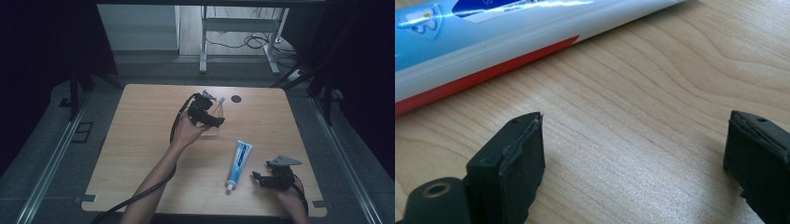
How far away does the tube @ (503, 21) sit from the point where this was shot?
It's about 11.2 cm away.
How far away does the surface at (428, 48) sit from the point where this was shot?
It's about 10.6 cm away.
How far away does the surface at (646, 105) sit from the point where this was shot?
It's about 11.8 cm away.
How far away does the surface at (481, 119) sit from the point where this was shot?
It's about 12.1 cm away.
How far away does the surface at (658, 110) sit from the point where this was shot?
It's about 11.6 cm away.
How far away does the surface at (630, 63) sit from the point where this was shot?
It's about 13.0 cm away.
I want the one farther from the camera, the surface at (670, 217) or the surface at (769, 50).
The surface at (769, 50) is further away.
